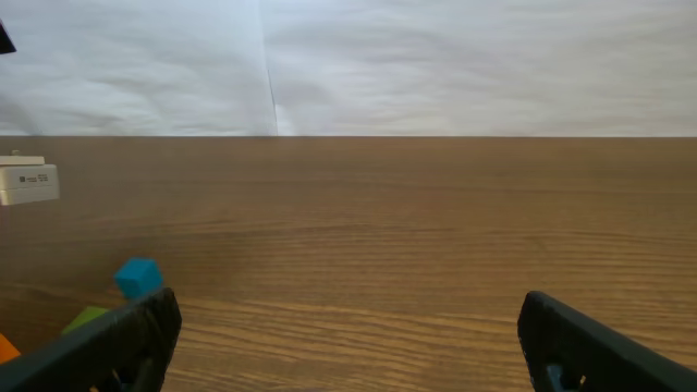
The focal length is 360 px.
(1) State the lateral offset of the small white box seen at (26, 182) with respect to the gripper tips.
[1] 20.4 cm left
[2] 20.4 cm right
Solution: [1] 20.4 cm left
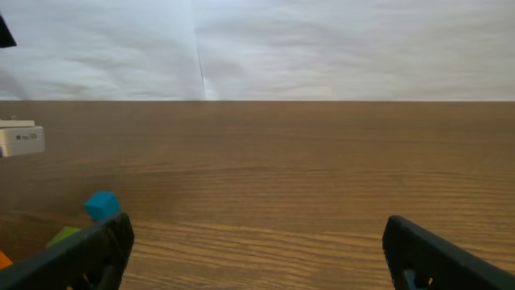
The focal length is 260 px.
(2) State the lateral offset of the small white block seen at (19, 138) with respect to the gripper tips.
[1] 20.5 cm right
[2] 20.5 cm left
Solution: [2] 20.5 cm left
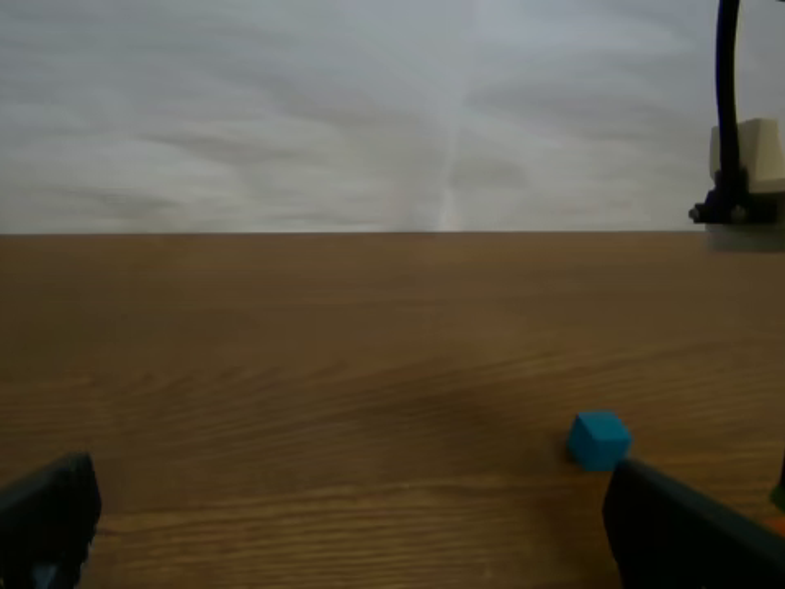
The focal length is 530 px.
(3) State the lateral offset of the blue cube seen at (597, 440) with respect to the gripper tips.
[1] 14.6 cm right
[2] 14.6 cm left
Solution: [1] 14.6 cm right
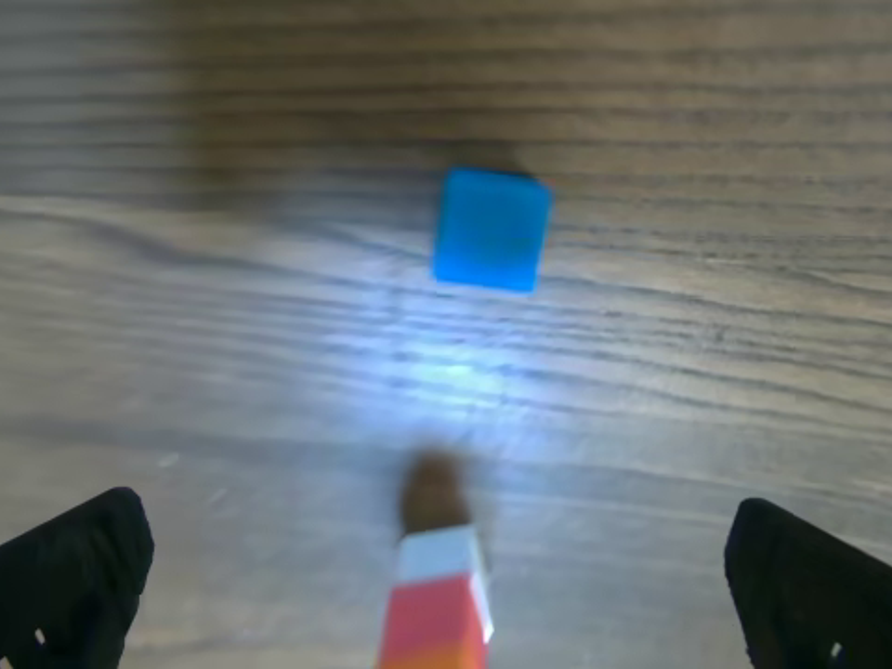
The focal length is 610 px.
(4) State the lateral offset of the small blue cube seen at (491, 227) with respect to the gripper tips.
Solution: 1.2 cm right
